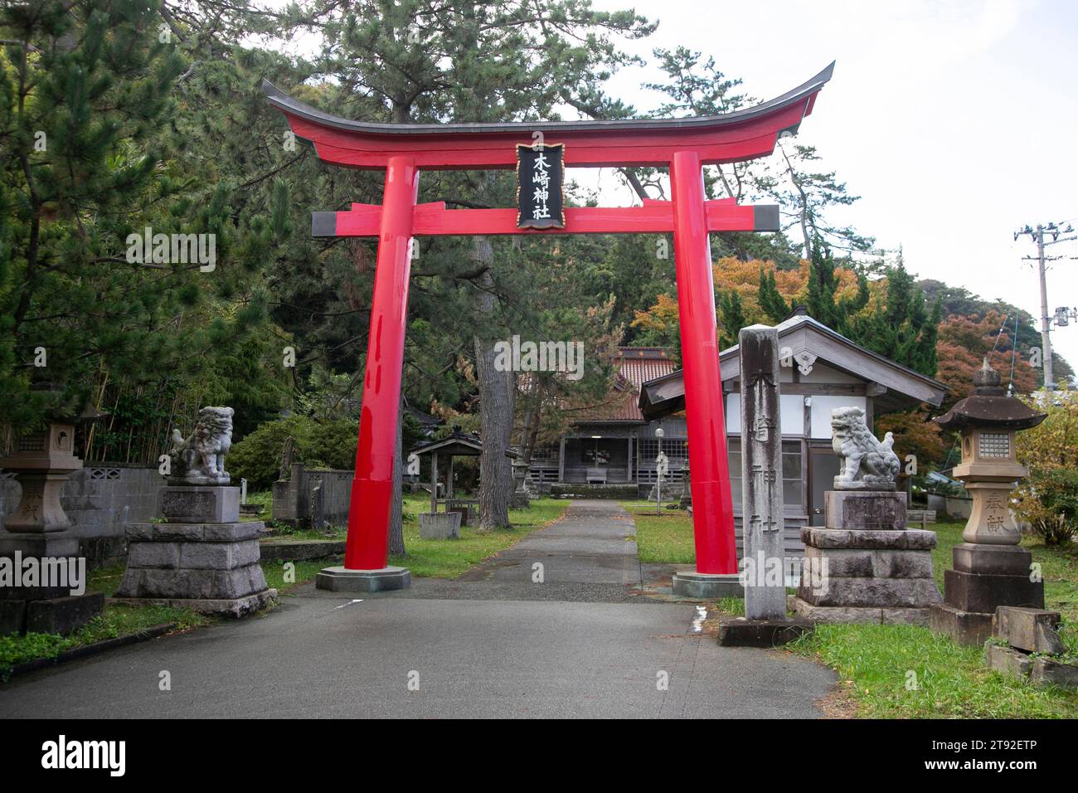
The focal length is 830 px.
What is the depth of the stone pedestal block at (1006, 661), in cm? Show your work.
Opposite edges: (984, 654), (1032, 669)
True span ≈ 34.8 cm
Apparent span = √((1032 - 984)² + (669 - 654)²) = 50 px
Distance = focal length × true span / apparent span = 830 × 34.8 / 50 = 577.7 cm
